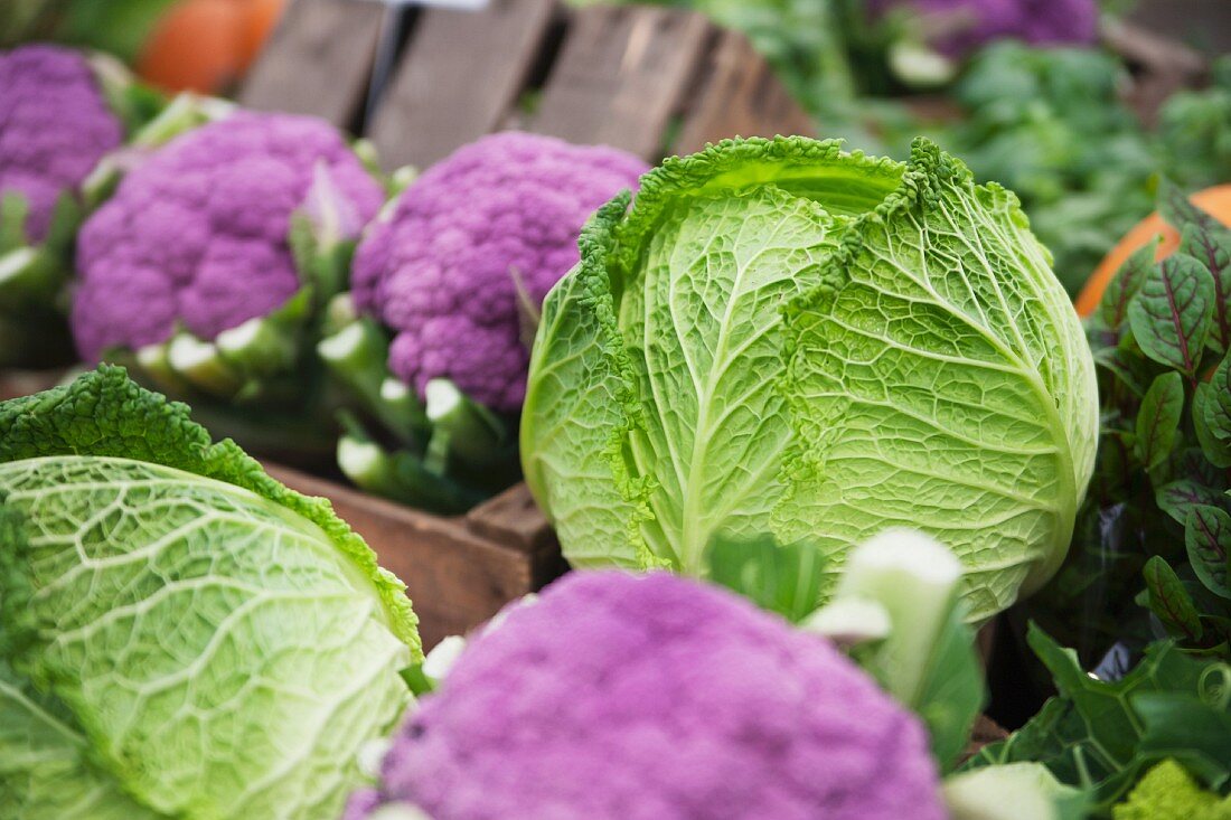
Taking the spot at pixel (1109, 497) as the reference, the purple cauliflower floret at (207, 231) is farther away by 16.5 cm.
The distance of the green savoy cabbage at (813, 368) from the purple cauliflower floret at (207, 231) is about 34.9 cm.
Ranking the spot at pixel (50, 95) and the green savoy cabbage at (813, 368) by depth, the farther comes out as the spot at pixel (50, 95).
